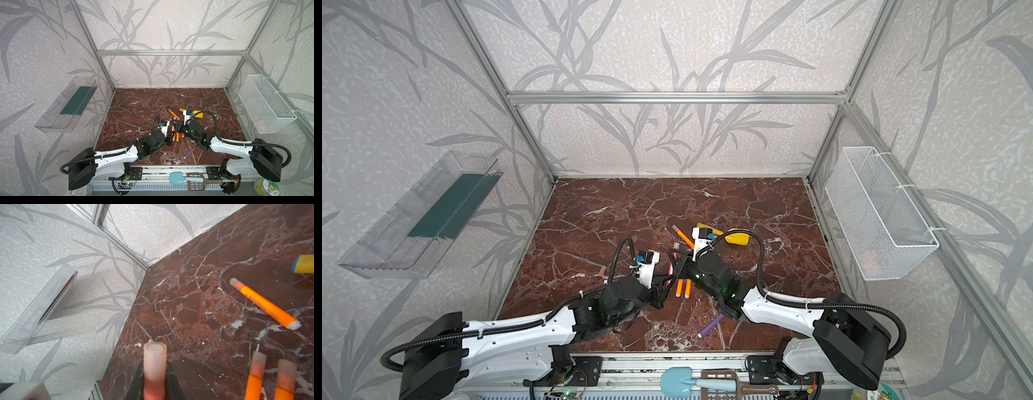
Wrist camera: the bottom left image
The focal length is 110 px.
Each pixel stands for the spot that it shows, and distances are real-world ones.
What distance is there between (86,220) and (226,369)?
856mm

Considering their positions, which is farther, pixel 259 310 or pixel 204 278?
pixel 204 278

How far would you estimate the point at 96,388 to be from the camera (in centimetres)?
55.2

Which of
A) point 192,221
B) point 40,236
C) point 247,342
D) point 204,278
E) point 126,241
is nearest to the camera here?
point 247,342

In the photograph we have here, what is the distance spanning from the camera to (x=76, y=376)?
550 millimetres

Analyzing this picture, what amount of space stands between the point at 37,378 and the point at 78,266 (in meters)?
0.511

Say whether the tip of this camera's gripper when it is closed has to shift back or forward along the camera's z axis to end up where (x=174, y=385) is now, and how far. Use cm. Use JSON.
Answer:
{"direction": "back", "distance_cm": 2.9}

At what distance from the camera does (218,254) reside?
1.109ft

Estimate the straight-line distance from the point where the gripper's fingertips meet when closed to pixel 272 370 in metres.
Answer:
0.193

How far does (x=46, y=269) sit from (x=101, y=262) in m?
0.253

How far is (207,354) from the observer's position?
236mm

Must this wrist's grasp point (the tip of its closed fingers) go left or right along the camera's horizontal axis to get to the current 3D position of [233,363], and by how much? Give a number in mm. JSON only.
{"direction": "right", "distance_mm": 145}

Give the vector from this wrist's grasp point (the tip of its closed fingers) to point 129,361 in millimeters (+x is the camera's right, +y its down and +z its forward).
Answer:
(-92, 168, 348)

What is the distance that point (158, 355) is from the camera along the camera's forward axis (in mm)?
67

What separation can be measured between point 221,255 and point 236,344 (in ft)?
0.791

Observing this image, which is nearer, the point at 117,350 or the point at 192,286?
the point at 192,286

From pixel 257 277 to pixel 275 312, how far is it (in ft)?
0.284

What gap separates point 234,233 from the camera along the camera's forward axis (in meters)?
0.330

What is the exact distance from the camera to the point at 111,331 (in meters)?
0.665

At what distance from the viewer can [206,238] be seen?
42.0 centimetres

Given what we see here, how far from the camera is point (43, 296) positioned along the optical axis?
16.49 inches

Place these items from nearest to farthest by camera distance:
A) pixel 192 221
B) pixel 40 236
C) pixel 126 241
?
pixel 192 221, pixel 40 236, pixel 126 241

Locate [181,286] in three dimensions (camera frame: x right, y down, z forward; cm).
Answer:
(10.6, -5.6, 40.4)

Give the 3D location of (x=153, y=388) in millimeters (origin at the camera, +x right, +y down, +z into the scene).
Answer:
(0, 48, 65)

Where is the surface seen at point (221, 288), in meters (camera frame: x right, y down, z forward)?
(0.174, -0.034, 0.280)

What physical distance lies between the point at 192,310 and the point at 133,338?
0.970 feet

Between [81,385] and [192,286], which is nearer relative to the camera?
[192,286]
